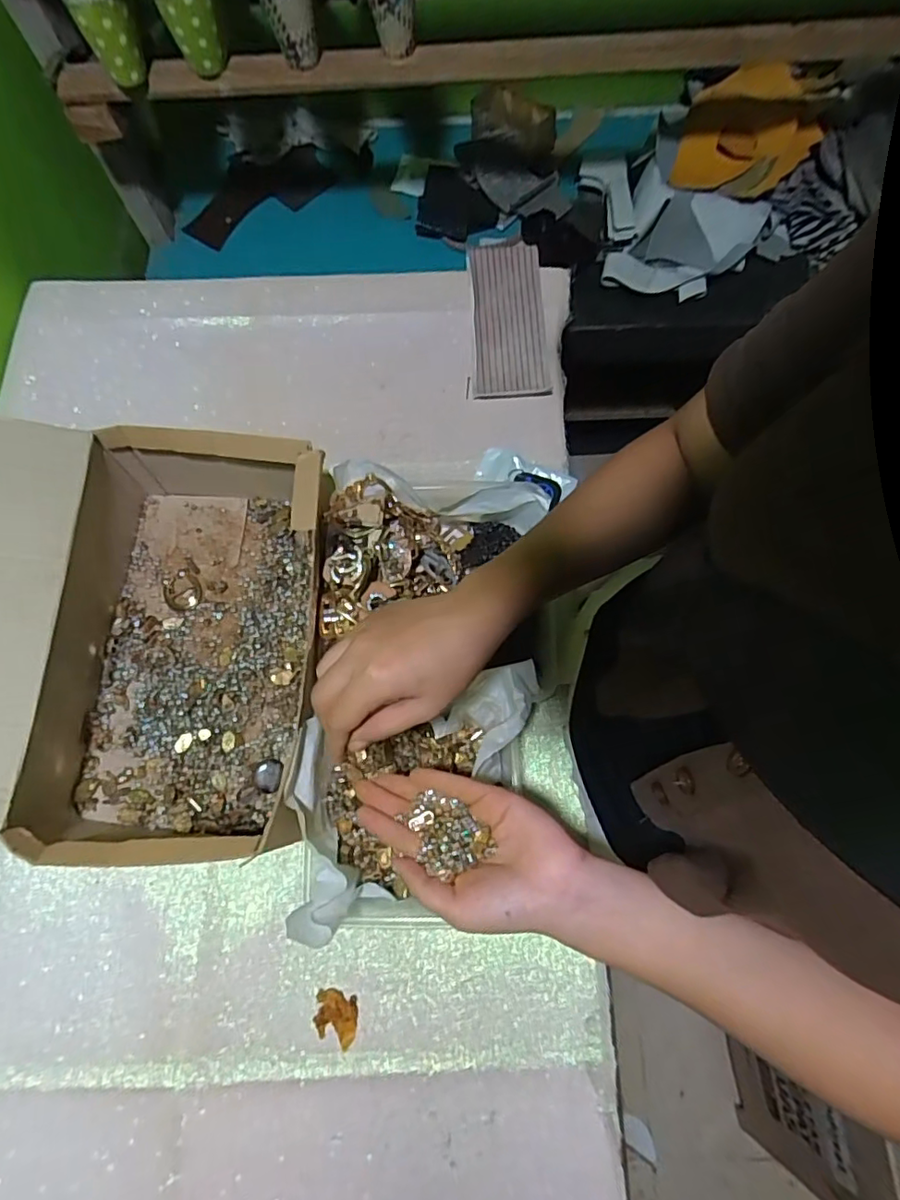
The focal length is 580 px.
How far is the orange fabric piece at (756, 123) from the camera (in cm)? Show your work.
Opposite edges: (681, 131), (823, 131)
True span ≈ 18.6 cm
Apparent span = 823 − 681 = 142 px
Distance from the camera = focal length × true span / apparent span = 580 × 18.6 / 142 = 76.0 cm
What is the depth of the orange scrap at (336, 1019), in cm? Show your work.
Opposite edges: (342, 991), (342, 1052)
True span ≈ 4.8 cm
Apparent span = 1052 − 991 = 61 px
Distance from the camera = focal length × true span / apparent span = 580 × 4.8 / 61 = 45.6 cm
